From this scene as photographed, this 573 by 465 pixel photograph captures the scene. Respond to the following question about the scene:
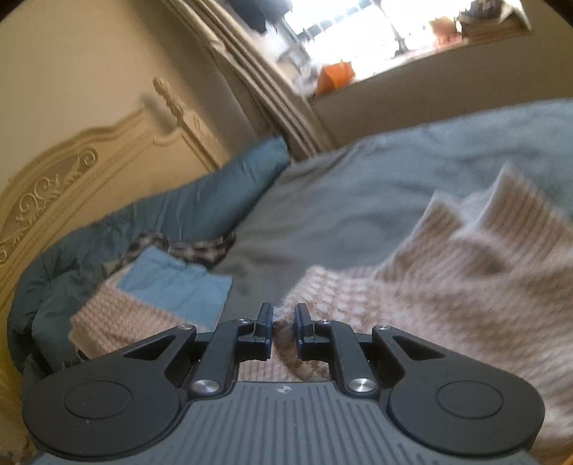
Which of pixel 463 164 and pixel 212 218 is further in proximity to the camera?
pixel 212 218

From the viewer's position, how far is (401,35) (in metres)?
1.306

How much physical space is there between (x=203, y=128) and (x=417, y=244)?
1.364 metres

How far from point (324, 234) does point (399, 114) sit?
3.577ft

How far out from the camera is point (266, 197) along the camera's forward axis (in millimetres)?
901

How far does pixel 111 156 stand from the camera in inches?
41.56

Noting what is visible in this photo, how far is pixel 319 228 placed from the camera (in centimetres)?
54.0

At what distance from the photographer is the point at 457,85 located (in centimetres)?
88.6

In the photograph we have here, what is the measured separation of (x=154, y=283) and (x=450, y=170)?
643mm

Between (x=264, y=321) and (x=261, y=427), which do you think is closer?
(x=261, y=427)

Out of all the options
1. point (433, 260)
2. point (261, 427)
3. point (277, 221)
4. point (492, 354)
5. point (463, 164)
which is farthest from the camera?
point (277, 221)

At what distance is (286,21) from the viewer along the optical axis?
1.680 m

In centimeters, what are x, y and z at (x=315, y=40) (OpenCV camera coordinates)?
(24.4, -166.9, 168.1)

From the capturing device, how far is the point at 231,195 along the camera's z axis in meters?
0.880

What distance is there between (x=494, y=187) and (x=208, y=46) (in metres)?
1.598

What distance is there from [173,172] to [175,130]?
9.92 inches

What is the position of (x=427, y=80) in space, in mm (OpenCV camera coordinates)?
(684, -805, 974)

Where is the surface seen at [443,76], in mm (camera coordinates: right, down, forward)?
(743, -805, 905)

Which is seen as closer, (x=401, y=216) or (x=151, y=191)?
(x=401, y=216)

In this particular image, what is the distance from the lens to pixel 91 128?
3.154 feet

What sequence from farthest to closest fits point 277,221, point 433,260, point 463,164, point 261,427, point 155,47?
point 155,47, point 277,221, point 463,164, point 433,260, point 261,427

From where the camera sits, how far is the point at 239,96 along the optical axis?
1397mm
